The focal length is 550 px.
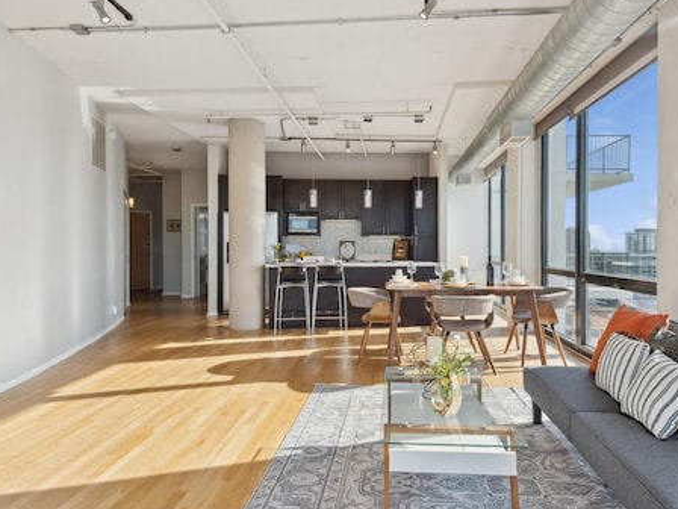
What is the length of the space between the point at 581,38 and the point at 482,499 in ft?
9.79

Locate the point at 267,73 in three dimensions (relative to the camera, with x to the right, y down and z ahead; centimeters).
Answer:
(-79, -200, 623)

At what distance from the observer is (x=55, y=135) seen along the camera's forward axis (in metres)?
5.96

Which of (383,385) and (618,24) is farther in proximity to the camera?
(383,385)

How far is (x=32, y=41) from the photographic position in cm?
534

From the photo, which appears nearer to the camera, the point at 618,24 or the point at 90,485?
the point at 90,485

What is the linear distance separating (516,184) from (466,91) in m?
1.73

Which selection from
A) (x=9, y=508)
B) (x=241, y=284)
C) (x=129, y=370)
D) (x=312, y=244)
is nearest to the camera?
(x=9, y=508)

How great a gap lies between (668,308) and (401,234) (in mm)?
7153

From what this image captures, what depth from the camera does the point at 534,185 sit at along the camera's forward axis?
24.6ft

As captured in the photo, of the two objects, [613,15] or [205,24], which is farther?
[205,24]

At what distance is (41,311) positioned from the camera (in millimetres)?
5636

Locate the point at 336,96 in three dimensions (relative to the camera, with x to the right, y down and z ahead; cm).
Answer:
(-2, -201, 708)

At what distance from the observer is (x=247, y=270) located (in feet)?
27.1

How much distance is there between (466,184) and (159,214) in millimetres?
8740

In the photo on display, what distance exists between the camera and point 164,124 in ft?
28.9

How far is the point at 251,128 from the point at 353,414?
18.5 feet

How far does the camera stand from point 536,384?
10.9 ft

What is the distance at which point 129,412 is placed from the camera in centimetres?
412

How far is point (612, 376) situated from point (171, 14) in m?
4.33

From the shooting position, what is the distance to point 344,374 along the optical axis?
5.20m

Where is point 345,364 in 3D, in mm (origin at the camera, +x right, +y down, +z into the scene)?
(78, 1152, 5676)

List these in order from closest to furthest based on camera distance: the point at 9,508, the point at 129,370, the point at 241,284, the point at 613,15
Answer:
the point at 9,508 → the point at 613,15 → the point at 129,370 → the point at 241,284
